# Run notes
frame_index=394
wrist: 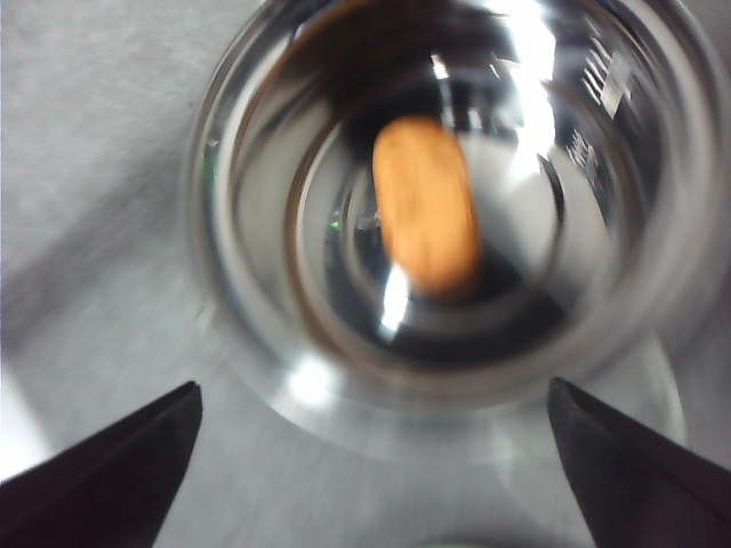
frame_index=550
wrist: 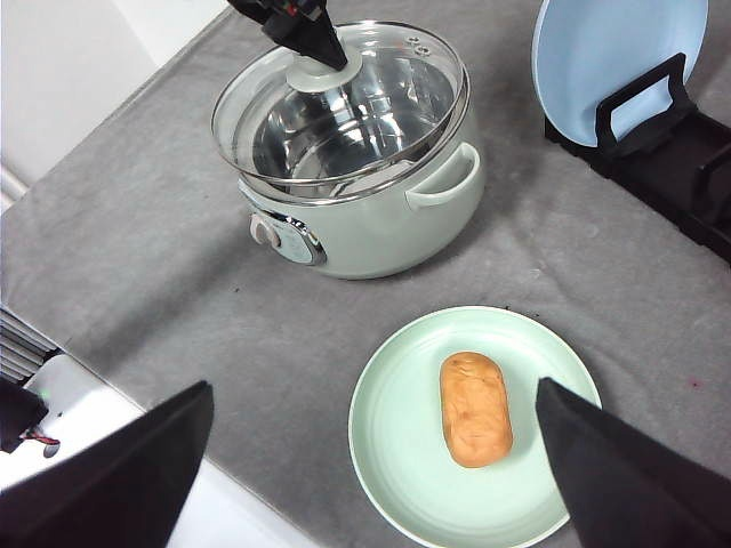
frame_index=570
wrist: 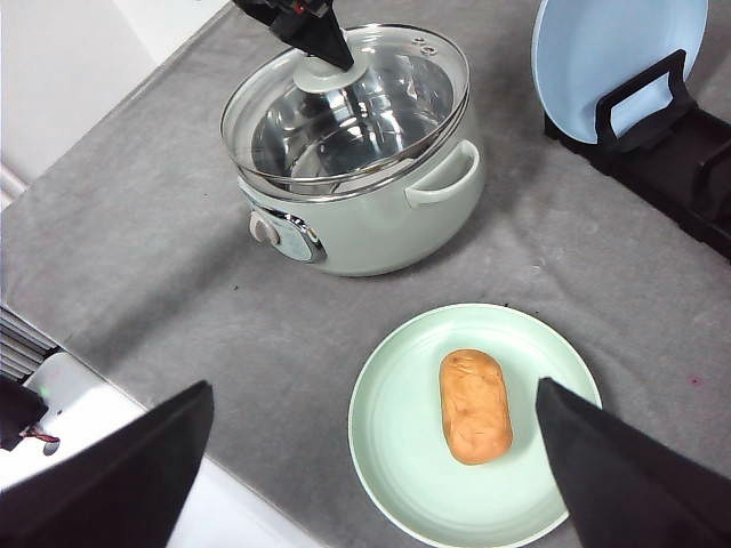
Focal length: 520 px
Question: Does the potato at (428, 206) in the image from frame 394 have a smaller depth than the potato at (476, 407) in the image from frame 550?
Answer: yes

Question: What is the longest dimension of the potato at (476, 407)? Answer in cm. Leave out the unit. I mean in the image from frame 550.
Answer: 8.9

